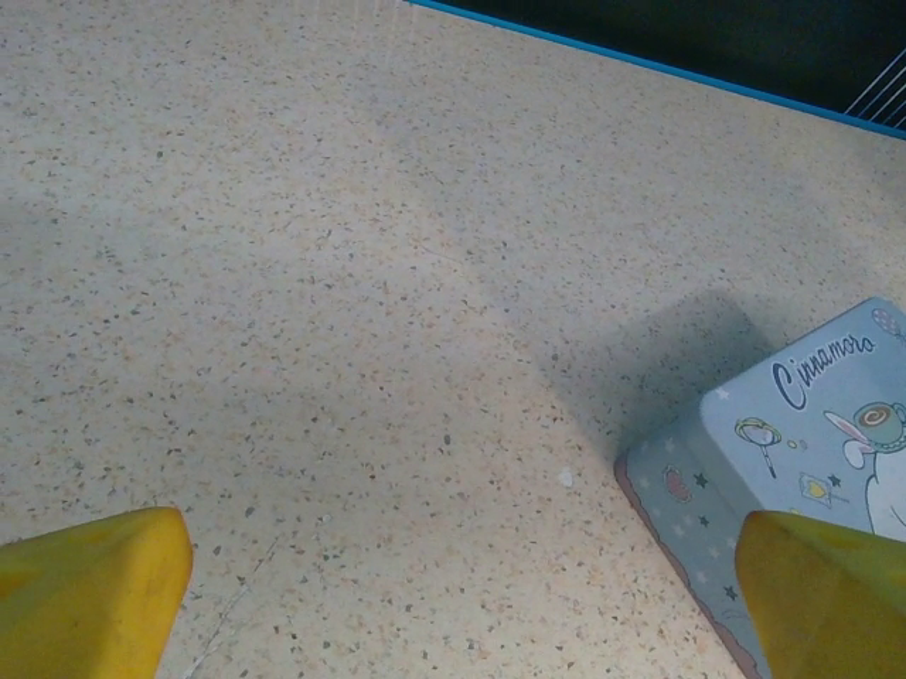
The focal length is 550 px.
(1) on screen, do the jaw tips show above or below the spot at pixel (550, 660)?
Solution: above
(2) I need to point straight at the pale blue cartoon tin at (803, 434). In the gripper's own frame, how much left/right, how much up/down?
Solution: right by 14.6 cm, then down by 7.0 cm
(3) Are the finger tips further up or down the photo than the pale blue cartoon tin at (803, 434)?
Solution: down
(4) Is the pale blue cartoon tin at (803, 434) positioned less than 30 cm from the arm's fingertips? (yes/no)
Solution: yes
